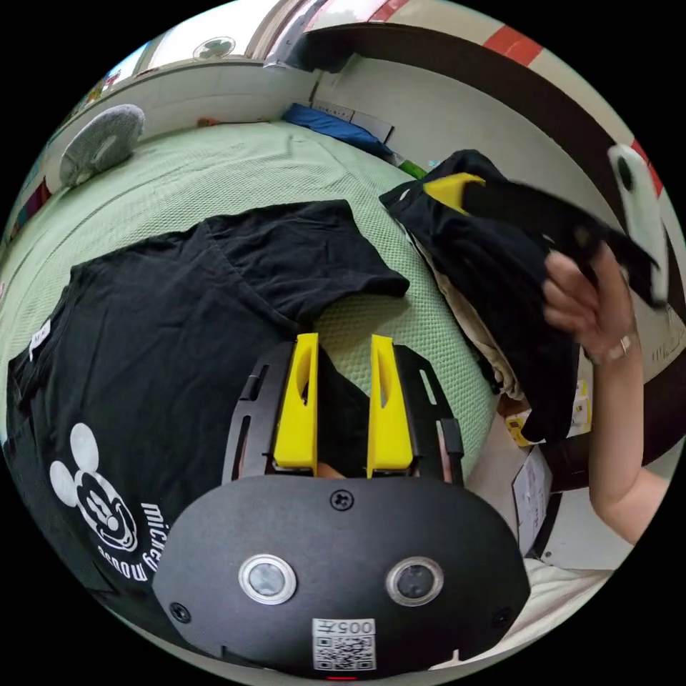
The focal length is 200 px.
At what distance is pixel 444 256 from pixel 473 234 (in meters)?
0.046

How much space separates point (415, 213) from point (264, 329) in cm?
24.9

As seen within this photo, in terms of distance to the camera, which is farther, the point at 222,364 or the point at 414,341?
the point at 414,341

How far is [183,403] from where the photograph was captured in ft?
0.411

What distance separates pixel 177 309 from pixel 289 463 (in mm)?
174

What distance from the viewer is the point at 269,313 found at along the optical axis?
0.165m

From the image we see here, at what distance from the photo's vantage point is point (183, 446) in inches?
4.49

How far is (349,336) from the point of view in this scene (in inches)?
8.07

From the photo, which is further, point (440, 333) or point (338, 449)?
point (440, 333)

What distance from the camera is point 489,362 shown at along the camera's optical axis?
0.255 metres

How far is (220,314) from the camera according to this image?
0.153 meters

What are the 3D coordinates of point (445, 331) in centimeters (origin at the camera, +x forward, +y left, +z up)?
(26.9, -14.4, 2.7)

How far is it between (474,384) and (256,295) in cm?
30.0

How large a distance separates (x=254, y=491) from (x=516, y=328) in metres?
0.264

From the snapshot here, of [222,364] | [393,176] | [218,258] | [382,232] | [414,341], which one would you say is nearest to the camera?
[222,364]

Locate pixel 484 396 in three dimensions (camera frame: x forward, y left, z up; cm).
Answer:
(26.1, -21.5, -7.3)

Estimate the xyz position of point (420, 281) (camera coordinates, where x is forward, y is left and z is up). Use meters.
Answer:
(0.291, -0.117, 0.105)

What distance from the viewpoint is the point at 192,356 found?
0.138 meters

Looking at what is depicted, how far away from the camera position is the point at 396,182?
1.722 feet

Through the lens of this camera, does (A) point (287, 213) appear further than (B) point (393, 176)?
No

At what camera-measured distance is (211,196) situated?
9.00 inches

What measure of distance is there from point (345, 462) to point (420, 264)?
0.315m

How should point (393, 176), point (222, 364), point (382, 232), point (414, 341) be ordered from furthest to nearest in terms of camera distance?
1. point (393, 176)
2. point (382, 232)
3. point (414, 341)
4. point (222, 364)
